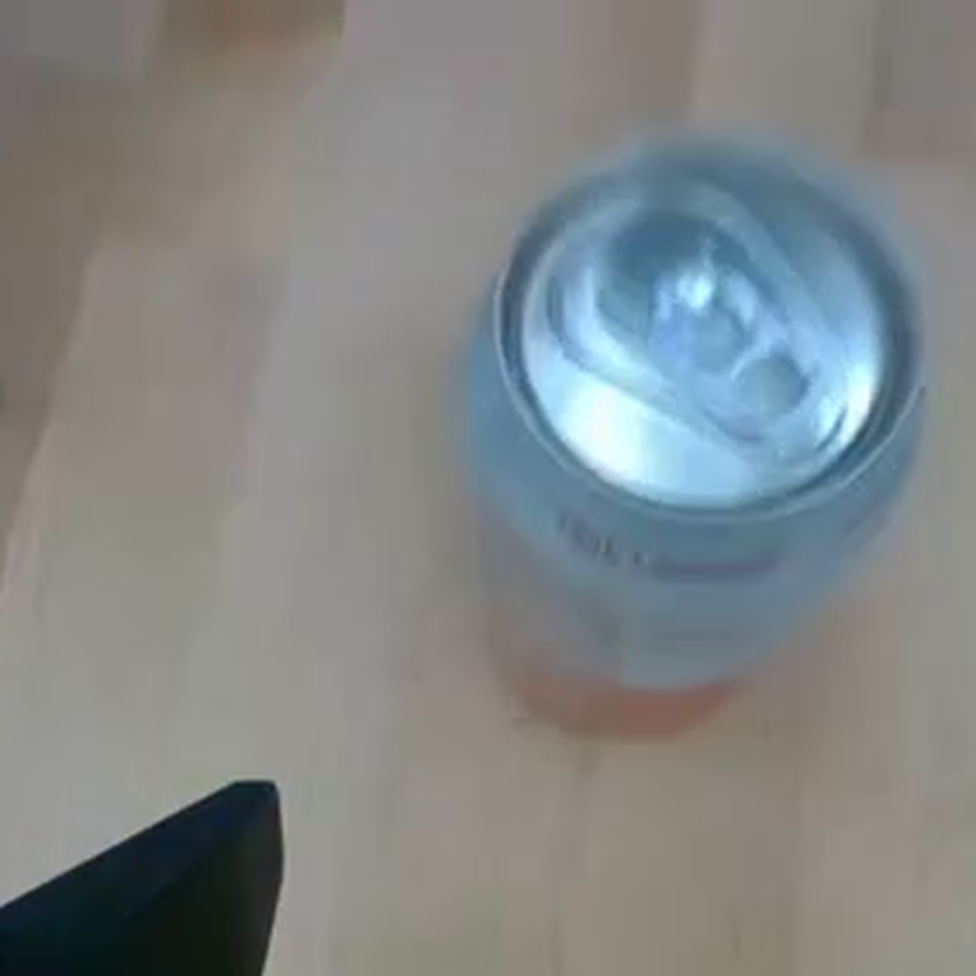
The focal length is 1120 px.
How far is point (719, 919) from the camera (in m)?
0.242
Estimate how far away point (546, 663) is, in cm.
25.3
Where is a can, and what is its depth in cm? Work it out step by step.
Pixel: (698, 343)
Edges: (467, 436), (919, 436)
Size in pixels = 919 - 467 = 452 px
Actual size ~ 5.9 cm
Depth = focal length * actual size / size in pixels = 1120 * 5.9 / 452 = 14.6 cm
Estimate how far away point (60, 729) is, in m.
0.247
